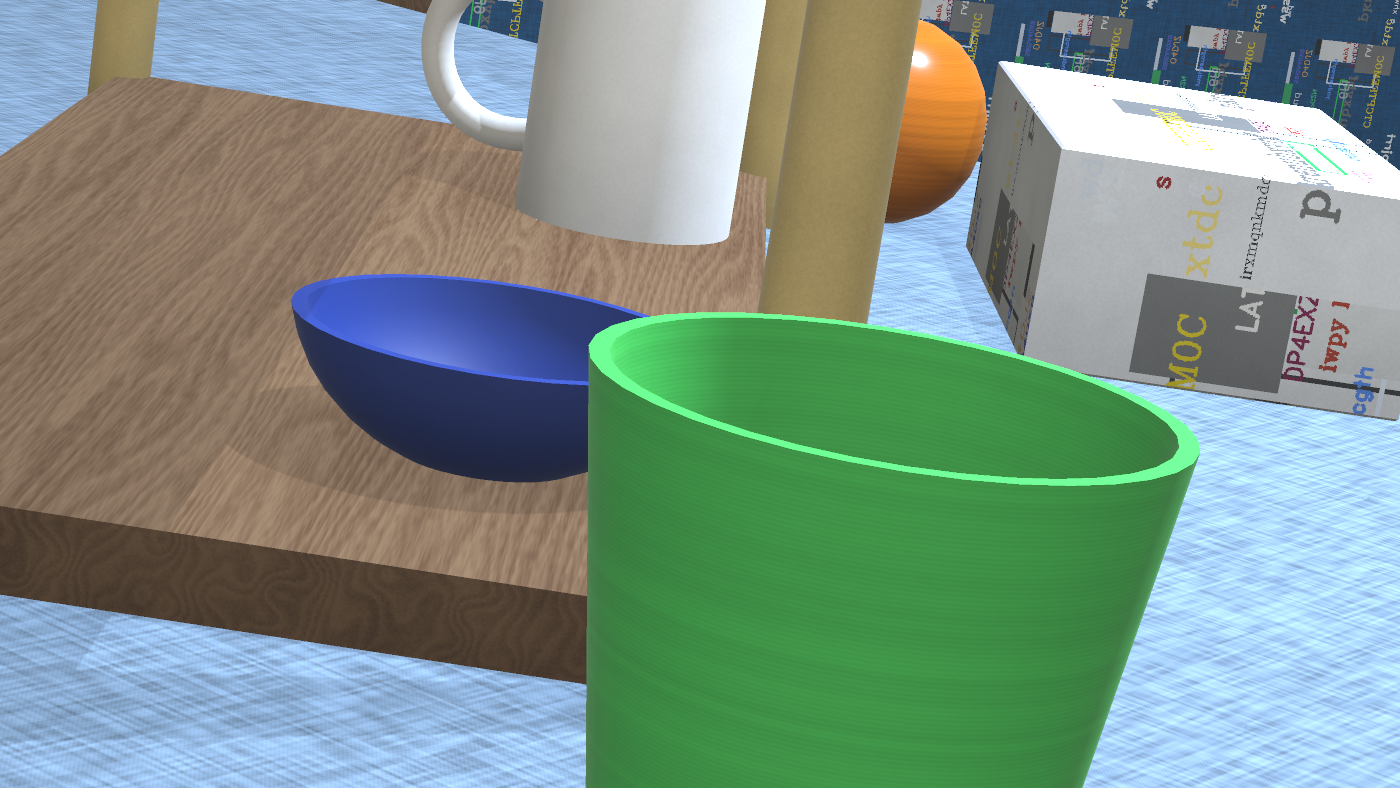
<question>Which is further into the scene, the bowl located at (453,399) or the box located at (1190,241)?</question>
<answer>The box.</answer>
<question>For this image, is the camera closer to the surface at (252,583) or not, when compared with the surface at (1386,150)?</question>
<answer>Yes.</answer>
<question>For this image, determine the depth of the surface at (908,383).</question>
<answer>0.499 m.</answer>
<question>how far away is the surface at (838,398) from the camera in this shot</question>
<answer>0.499 m.</answer>
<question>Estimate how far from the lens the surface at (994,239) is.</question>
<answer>1.038 m.</answer>
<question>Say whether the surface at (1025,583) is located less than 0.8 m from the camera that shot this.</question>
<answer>Yes.</answer>
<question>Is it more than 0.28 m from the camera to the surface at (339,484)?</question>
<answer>Yes.</answer>
